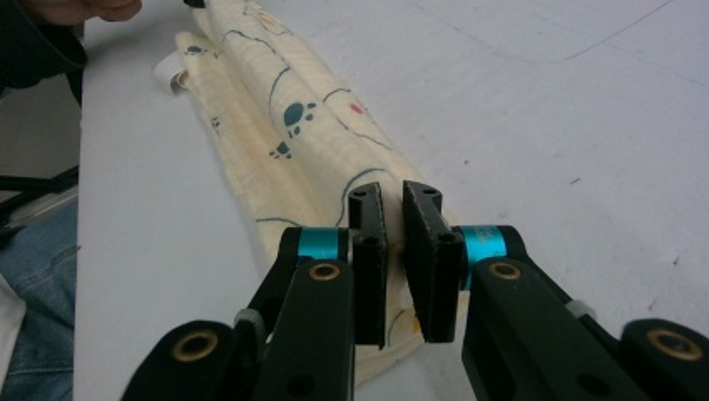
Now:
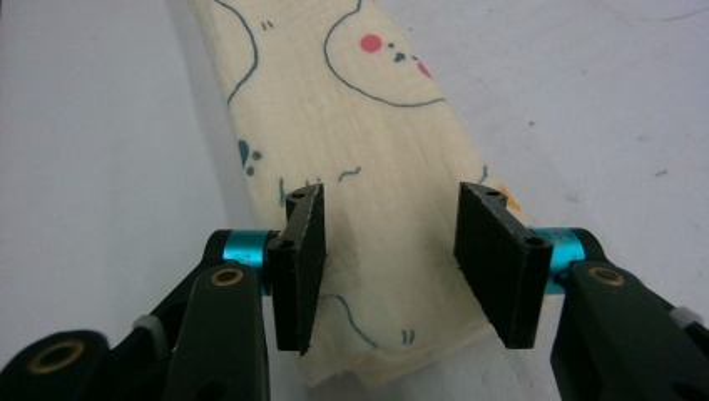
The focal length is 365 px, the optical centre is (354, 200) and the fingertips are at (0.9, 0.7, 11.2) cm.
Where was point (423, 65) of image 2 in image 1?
[381, 131]
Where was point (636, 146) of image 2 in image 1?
[552, 163]
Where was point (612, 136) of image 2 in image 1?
[532, 158]
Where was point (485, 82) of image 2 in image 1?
[427, 138]
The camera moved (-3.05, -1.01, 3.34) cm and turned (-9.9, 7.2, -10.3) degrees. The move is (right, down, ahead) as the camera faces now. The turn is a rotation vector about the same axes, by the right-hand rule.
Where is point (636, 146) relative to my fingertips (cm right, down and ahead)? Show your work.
Same point in image 1: (552, 163)
Lens distortion: small
Without the rotation = (552, 163) rotated by (9.9, -7.2, 10.3) degrees = (509, 133)
Disparity in x = 509 - 636 = -127 px
Pixels from centre = 509 - 354 = 155 px
Depth = (focal length * move right - pixels from centre * move ahead) / disparity = (365 * (-3.05) - 155 * 3.34) / (-127) = (-1113.25 - 517.7) / (-127) = -1630.95 / (-127) = 12.8 cm
Right of the camera = (x - centre x) * depth / focal length = (636 - 354) * 12.8 / 365 = 9.9 cm
Down from the camera = (y - centre y) * depth / focal length = (146 - 200) * 12.8 / 365 = -1.9 cm
From the fingertips = (right, down, depth) - fingertips = (9.9, -1.9, 12.8) - (0.9, 0.7, 11.2) = (9.0, -2.6, 1.6) cm
If I closed now, would that point be between the fingertips? no
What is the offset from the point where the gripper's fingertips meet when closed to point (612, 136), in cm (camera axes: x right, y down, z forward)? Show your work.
Same point in image 1: (532, 158)
Lens distortion: small
Without the rotation = (532, 158) rotated by (9.9, -7.2, 10.3) degrees = (492, 125)
Disparity in x = 492 - 612 = -120 px
Pixels from centre = 492 - 354 = 138 px
Depth = (focal length * move right - pixels from centre * move ahead) / disparity = (365 * (-3.05) - 138 * 3.34) / (-120) = (-1113.25 - 460.92) / (-120) = -1574.17 / (-120) = 13.1 cm
Right of the camera = (x - centre x) * depth / focal length = (612 - 354) * 13.1 / 365 = 9.3 cm
Down from the camera = (y - centre y) * depth / focal length = (136 - 200) * 13.1 / 365 = -2.3 cm
From the fingertips = (right, down, depth) - fingertips = (9.3, -2.3, 13.1) - (0.9, 0.7, 11.2) = (8.4, -3.0, 1.9) cm
If I closed now, would that point be between the fingertips? no
